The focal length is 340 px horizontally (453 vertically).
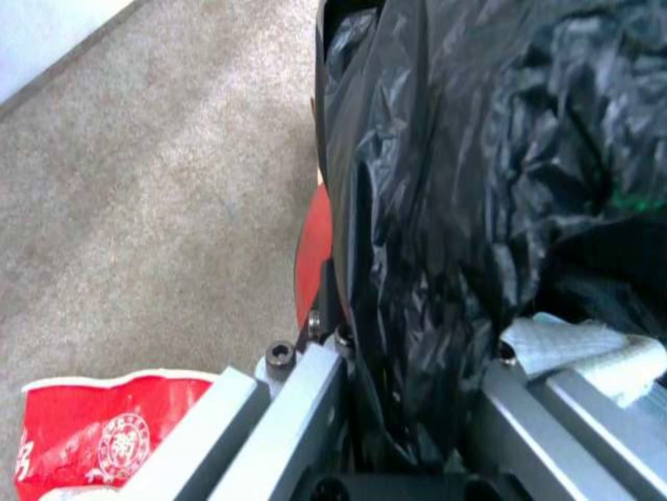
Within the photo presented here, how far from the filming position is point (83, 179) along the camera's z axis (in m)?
0.383

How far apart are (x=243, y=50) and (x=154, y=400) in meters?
0.408

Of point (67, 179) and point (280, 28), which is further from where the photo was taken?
point (280, 28)

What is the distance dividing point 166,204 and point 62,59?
0.180m

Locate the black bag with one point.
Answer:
(472, 174)

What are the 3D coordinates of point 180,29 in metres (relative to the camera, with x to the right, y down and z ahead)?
(-0.226, -0.247, 0.508)

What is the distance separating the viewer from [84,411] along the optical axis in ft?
0.971

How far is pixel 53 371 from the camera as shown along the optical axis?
31.6 centimetres

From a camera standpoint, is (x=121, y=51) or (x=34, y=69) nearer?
(x=34, y=69)

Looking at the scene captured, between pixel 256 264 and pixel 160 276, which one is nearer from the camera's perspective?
pixel 160 276

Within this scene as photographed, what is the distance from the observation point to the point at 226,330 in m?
0.380

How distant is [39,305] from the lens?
12.95 inches

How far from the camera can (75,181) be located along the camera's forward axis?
38.0 cm

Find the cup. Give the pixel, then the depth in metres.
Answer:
(104, 432), 0.291 metres

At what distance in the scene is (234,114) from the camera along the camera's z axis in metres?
0.486

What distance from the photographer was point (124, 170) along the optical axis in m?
0.404

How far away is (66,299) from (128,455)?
0.141 meters

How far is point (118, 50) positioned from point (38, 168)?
162mm

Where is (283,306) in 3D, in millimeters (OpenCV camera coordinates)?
(-58, 52, 411)
